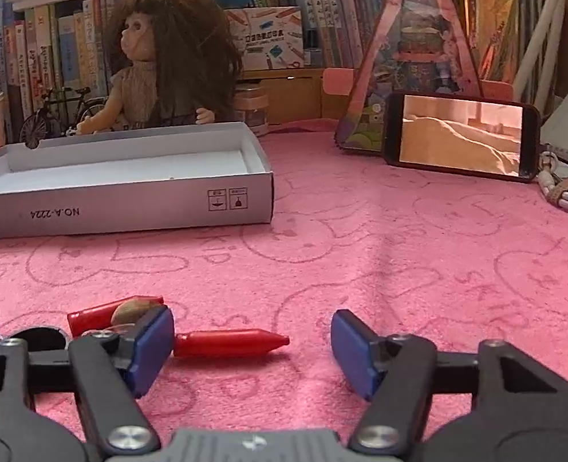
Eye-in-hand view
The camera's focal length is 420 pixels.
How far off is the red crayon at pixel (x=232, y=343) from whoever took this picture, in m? 0.161m
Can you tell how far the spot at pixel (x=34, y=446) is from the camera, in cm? 4.8cm
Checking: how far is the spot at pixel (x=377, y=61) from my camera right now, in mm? 443mm
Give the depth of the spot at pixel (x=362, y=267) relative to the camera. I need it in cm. 23.7cm
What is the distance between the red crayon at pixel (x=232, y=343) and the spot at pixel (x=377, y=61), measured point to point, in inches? 15.2in
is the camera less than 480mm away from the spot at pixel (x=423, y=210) yes
